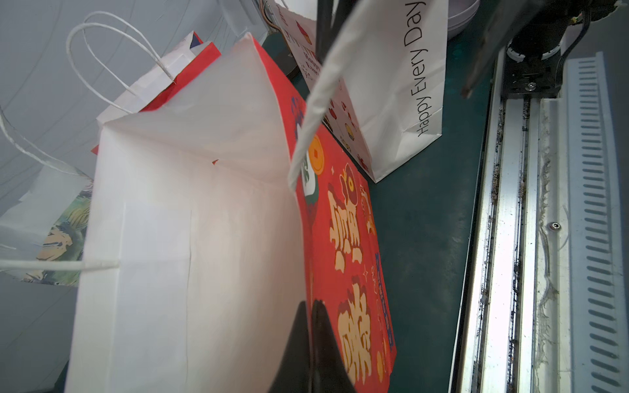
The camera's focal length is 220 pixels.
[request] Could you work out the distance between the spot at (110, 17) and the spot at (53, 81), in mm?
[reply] I'd say 183 millimeters.
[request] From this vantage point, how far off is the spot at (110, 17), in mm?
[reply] Roughly 496 millimeters.
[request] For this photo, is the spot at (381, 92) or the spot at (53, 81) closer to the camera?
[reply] The spot at (381, 92) is nearer the lens.
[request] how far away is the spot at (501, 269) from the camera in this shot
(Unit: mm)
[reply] The depth is 278 millimeters.
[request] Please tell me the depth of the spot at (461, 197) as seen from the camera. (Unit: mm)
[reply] Somewhere near 333 millimeters.
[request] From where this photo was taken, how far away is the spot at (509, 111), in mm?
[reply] Roughly 360 millimeters from the viewpoint.
